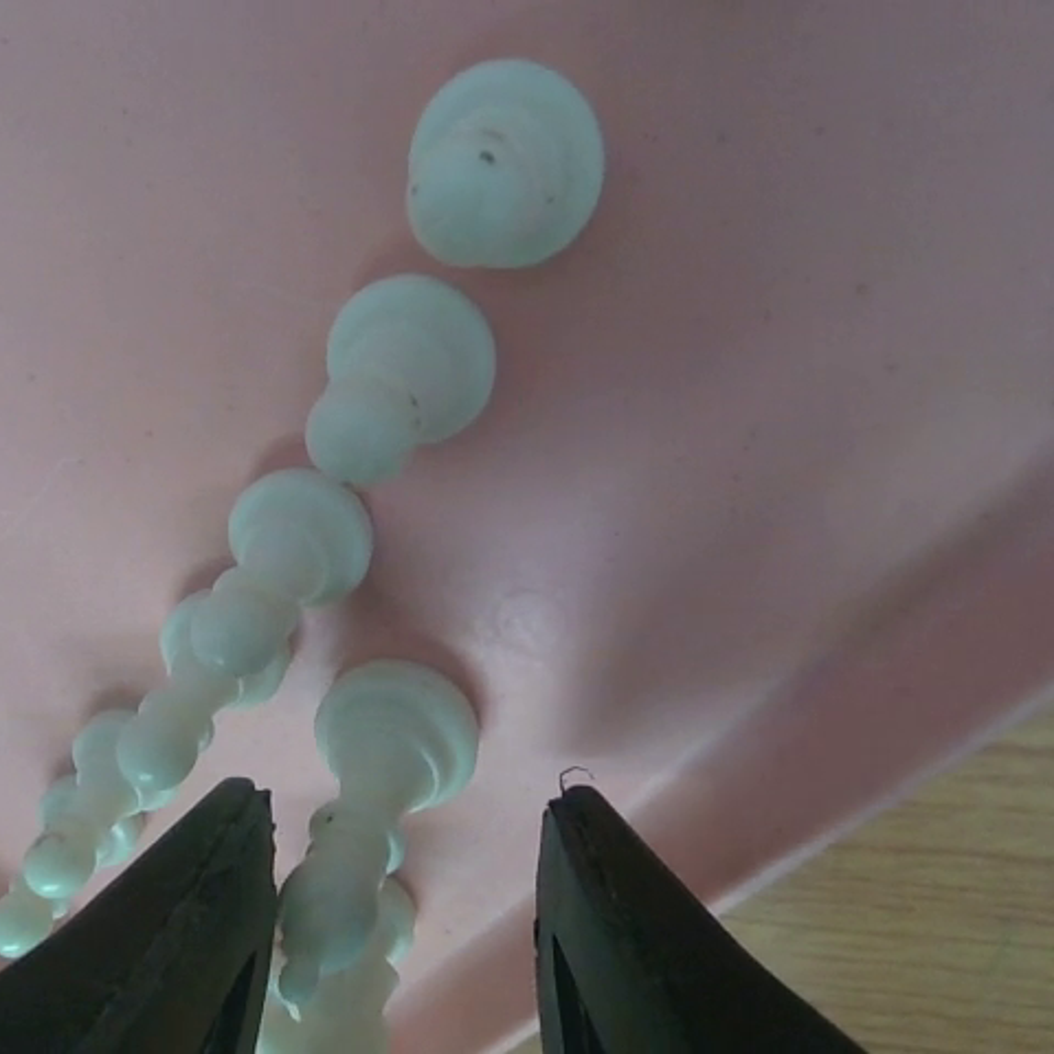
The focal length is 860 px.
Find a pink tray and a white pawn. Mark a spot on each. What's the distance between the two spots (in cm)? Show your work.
Pink tray: pixel (763, 536), depth ≈ 8.4 cm
White pawn: pixel (396, 725), depth ≈ 9.8 cm
Gap across the image ≈ 4.2 cm
Depth gap = 9.8 − 8.4 = 1.4 cm
Total distance = √(gap across the image² + depth gap²) = √(4.2² + 1.4²) = 4.4 cm
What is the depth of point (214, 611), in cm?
7.8
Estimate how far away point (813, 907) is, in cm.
11.0
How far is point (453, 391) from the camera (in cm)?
7.5
